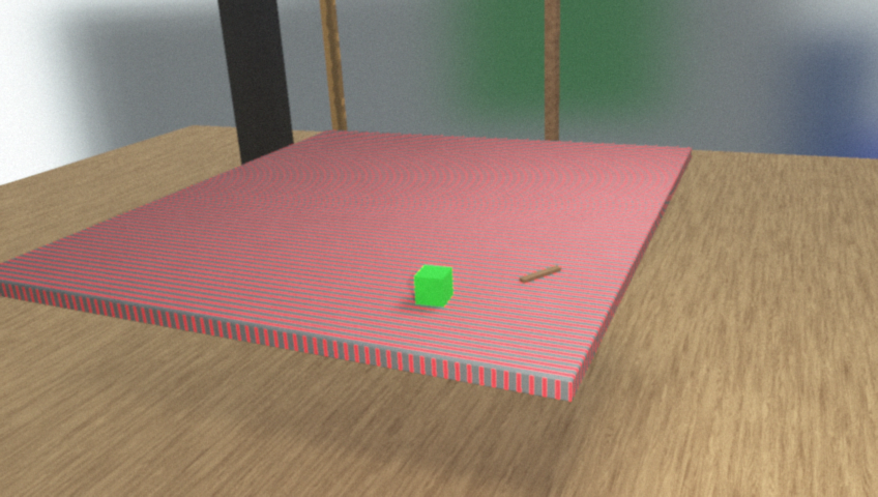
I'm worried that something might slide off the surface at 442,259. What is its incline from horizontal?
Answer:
0 degrees
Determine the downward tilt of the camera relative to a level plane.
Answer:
21 degrees
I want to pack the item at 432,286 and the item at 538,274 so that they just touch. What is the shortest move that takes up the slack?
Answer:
10.9 cm
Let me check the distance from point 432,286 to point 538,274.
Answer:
18.4 cm
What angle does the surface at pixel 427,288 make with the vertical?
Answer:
0 degrees
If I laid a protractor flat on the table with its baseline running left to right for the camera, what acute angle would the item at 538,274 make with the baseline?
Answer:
34 degrees
